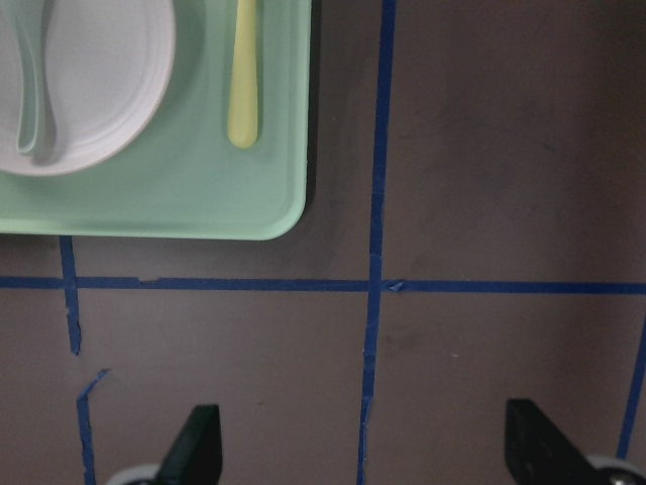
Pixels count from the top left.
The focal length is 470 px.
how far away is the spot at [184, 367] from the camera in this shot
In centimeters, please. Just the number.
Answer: 39.5
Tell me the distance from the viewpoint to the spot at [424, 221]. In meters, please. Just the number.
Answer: 0.373
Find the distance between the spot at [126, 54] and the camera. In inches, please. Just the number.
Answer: 13.1
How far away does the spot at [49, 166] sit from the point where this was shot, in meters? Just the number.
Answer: 0.343
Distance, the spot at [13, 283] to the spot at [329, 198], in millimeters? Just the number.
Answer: 261
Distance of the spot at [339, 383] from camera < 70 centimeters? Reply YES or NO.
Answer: YES
